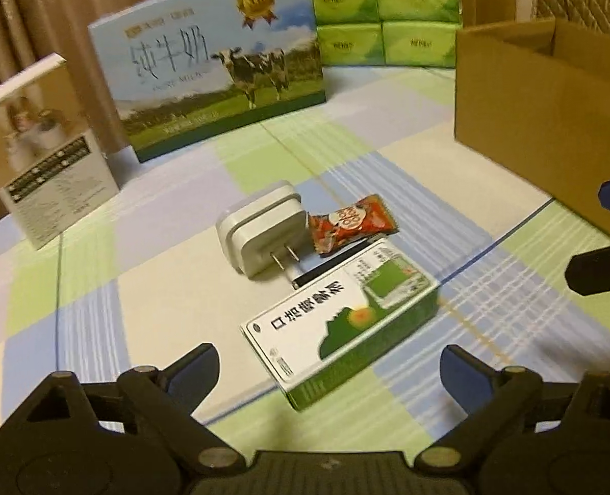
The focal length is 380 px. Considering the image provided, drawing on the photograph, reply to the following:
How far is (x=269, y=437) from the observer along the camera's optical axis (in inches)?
7.91

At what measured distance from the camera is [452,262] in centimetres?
27.1

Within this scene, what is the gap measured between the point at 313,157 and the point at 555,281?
27.0 cm

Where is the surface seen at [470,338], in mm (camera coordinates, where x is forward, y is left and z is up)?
(223, -105, -58)

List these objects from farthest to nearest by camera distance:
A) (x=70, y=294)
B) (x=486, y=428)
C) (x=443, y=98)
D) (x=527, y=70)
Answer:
1. (x=443, y=98)
2. (x=70, y=294)
3. (x=527, y=70)
4. (x=486, y=428)

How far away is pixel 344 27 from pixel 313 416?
573 millimetres

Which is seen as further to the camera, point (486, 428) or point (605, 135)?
point (605, 135)

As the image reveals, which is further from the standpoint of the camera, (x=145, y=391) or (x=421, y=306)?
(x=421, y=306)

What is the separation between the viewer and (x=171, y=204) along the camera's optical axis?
385 mm

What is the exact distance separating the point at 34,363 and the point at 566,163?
0.491 metres

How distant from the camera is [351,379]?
0.721 ft

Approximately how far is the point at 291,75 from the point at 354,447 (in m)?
0.431

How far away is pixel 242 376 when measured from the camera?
0.234 metres

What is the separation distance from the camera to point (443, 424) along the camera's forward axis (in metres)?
0.188

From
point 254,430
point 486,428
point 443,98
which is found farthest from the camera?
point 443,98

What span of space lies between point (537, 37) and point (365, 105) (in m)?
0.247

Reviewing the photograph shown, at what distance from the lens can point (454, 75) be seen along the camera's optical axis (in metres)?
0.528

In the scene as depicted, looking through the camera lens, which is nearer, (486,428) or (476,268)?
(486,428)

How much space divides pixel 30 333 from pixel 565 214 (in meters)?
0.505

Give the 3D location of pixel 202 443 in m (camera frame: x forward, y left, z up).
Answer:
(0.065, 0.020, -0.037)

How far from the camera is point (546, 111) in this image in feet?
0.851

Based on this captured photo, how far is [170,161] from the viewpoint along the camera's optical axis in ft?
1.487

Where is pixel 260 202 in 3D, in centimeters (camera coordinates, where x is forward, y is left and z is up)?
(25.6, 3.0, 3.0)
